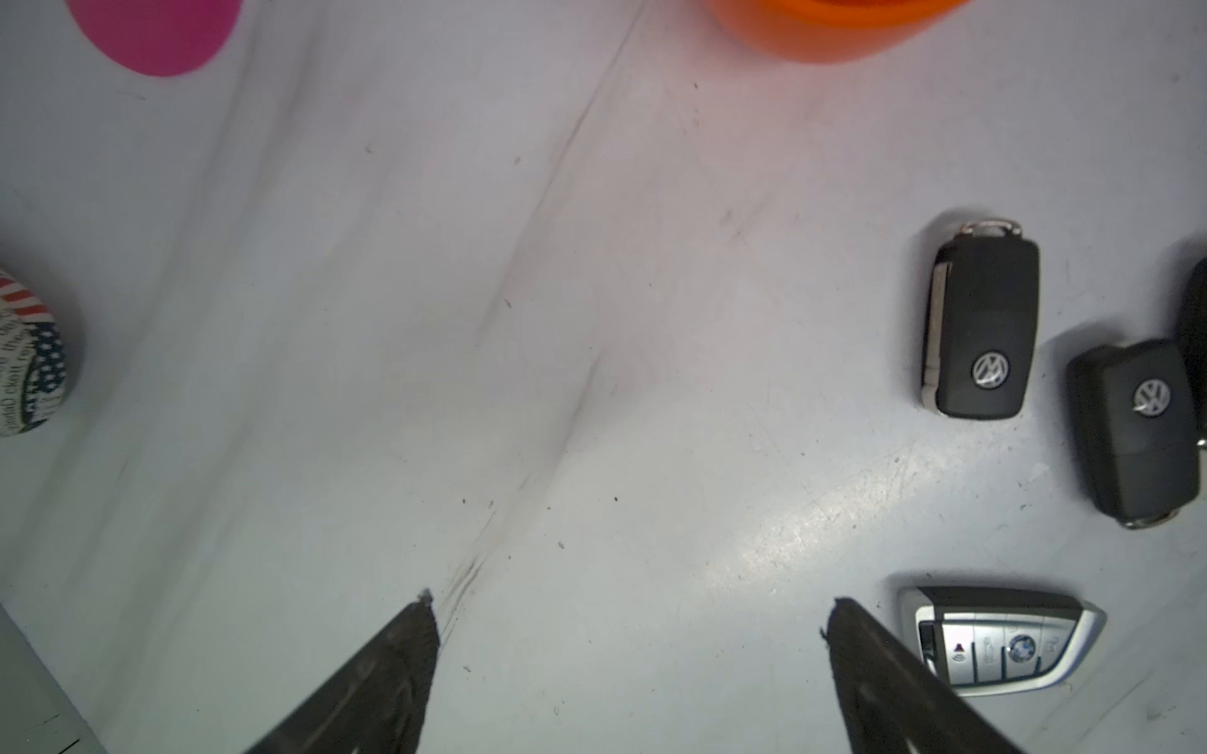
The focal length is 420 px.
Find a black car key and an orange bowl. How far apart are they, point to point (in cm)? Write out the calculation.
Black car key: pixel (982, 318), depth: about 15.2 cm
Orange bowl: pixel (798, 29), depth: about 11.0 cm
Offset in the image plane: about 10.6 cm
Depth offset = 15.2 - 11.0 = 4.2 cm
Total distance = sqrt(offset in the image plane^2 + depth offset^2) = sqrt(10.6^2 + 4.2^2) = 11.4 cm
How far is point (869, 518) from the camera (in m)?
0.178
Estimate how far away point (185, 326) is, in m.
0.177
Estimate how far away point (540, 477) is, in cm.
18.0
